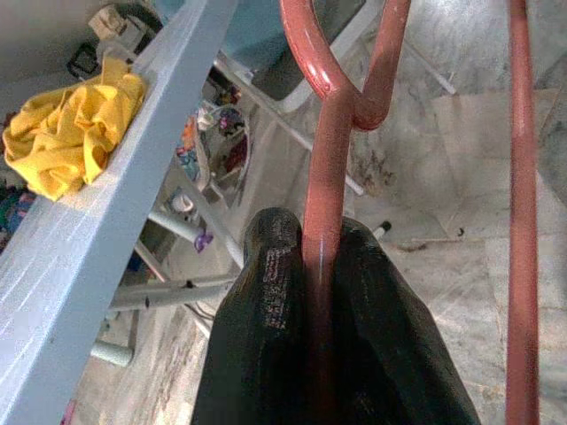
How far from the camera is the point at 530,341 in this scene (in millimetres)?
120

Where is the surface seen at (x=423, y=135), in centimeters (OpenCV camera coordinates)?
(42.2, -23.5, 109.9)

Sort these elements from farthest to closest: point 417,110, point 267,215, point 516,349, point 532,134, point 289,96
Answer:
point 417,110 → point 289,96 → point 532,134 → point 516,349 → point 267,215

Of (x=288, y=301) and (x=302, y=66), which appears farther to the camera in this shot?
(x=302, y=66)

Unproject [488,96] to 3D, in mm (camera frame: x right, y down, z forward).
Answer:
(553, -318, 973)

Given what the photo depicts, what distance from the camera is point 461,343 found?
2.590 feet

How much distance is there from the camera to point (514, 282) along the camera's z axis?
0.134 meters

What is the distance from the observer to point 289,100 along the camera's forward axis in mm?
887

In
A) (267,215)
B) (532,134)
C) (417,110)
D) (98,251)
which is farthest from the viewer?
(417,110)

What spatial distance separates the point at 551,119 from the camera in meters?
0.824

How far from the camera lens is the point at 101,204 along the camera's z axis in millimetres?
395

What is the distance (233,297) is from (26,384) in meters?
0.350

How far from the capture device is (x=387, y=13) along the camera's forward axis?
4.35 inches

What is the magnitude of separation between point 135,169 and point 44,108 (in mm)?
197

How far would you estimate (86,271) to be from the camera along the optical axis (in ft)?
1.153

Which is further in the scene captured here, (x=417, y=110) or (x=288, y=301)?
(x=417, y=110)

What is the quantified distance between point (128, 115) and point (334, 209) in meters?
0.454

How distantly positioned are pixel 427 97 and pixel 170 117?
0.968 meters

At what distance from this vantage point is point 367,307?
60mm

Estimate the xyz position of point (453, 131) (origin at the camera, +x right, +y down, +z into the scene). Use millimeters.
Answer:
(476, -230, 1016)

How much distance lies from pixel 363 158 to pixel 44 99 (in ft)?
3.165

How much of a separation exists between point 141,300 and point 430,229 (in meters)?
0.717

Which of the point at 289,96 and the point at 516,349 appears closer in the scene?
the point at 516,349
